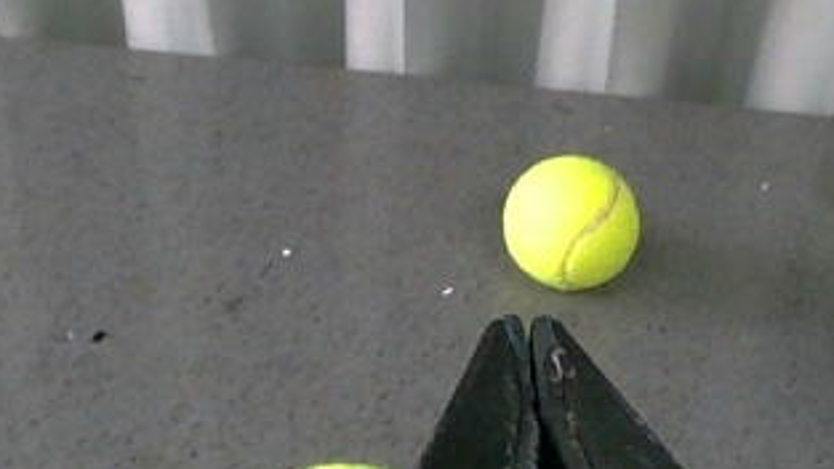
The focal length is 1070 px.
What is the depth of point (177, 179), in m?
0.610
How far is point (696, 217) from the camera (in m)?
0.602
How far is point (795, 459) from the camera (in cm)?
45.0
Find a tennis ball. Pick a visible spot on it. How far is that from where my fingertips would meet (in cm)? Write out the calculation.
Where the fingertips would meet: at (505, 362), depth ≈ 10.2 cm
Tennis ball: at (568, 214), depth ≈ 51.1 cm
Ahead = object depth - fingertip depth = 51.1 - 10.2 = 40.9 cm
Right of the fingertips ≈ 6.6 cm
Down from the fingertips ≈ 1.5 cm
Distance = sqrt(ahead^2 + right^2 + down^2) = sqrt(40.9^2 + 6.6^2 + 1.5^2) = 41.5 cm
